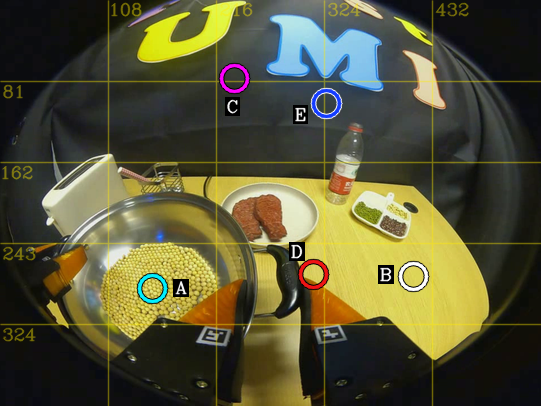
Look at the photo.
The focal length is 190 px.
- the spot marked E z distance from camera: 40.8 centimetres
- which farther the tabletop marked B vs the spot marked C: The spot marked C
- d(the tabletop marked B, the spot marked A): 43.5 centimetres
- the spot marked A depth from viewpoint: 15.9 centimetres
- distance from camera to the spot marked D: 26.7 centimetres
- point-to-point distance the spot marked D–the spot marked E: 47.3 centimetres
